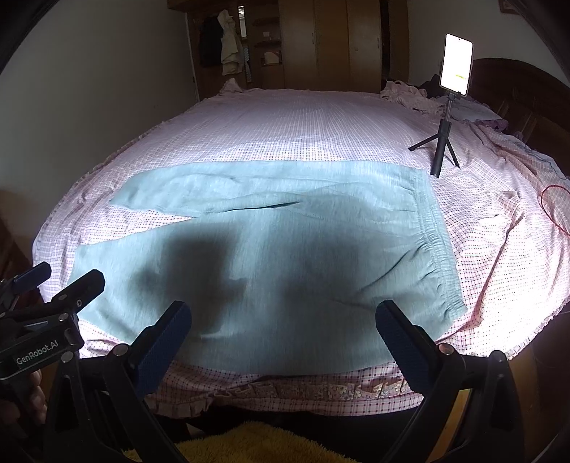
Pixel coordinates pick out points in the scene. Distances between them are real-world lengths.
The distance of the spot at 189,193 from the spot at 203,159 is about 0.150 m.
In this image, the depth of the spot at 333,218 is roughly 0.291 m.
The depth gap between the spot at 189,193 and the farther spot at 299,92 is 0.878 m.
